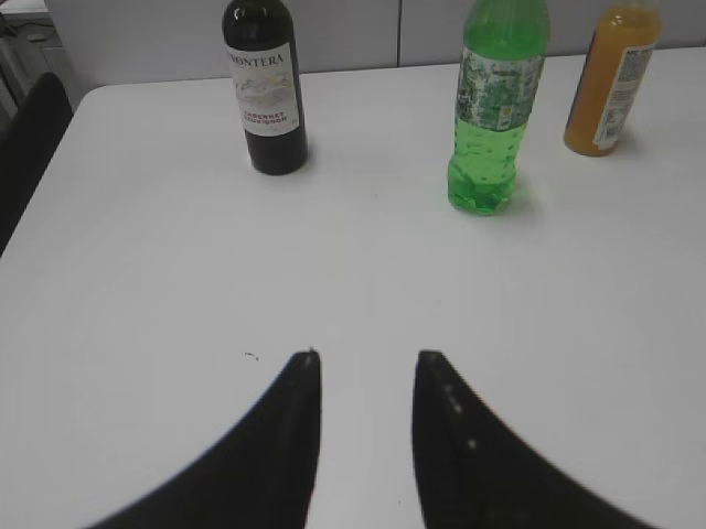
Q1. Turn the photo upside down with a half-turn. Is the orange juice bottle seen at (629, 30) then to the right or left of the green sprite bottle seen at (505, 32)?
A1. left

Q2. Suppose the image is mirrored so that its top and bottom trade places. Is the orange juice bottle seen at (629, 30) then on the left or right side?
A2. right

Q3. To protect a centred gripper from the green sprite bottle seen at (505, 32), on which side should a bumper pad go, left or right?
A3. right

